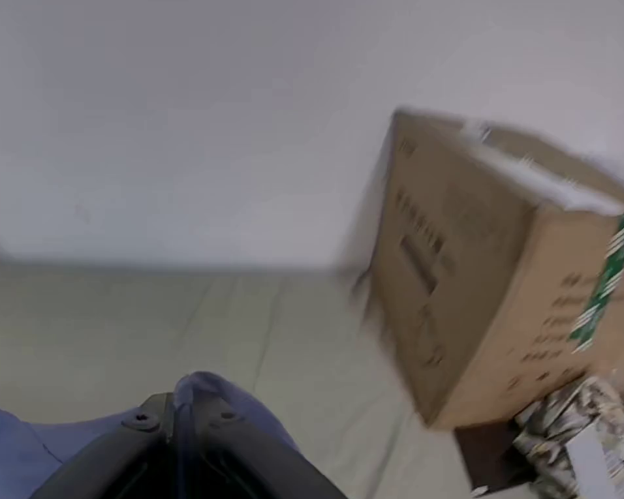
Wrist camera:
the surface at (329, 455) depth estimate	65.3 cm
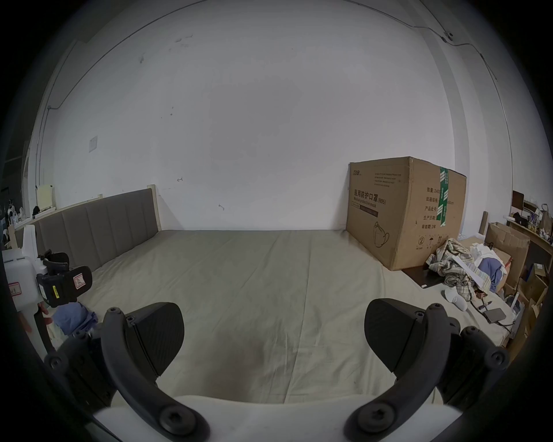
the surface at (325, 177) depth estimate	107.1 cm
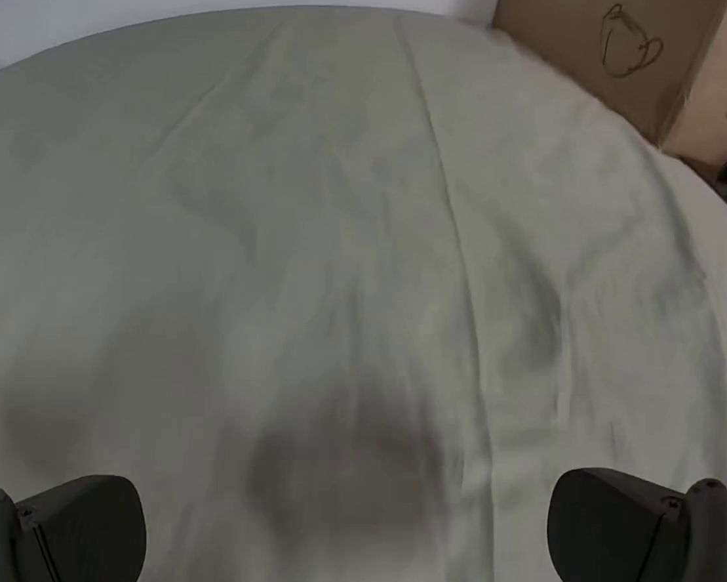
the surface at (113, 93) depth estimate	31.9 cm
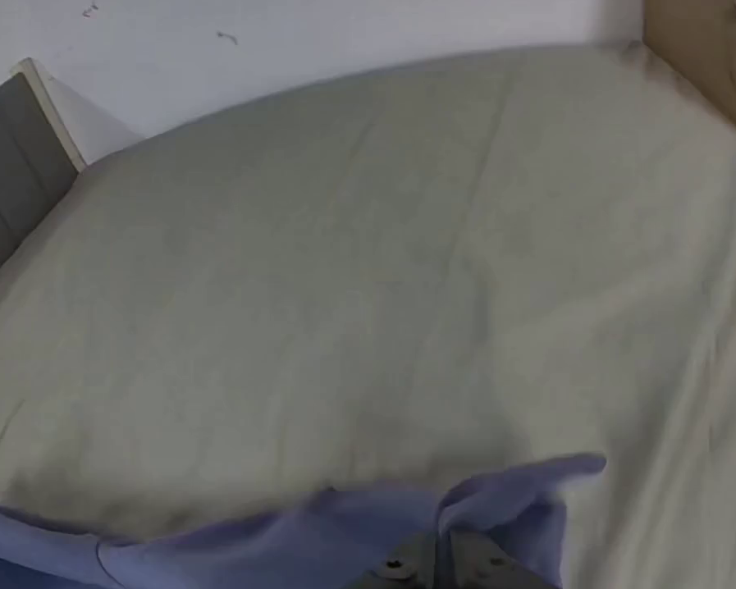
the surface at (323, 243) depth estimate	49.8 cm
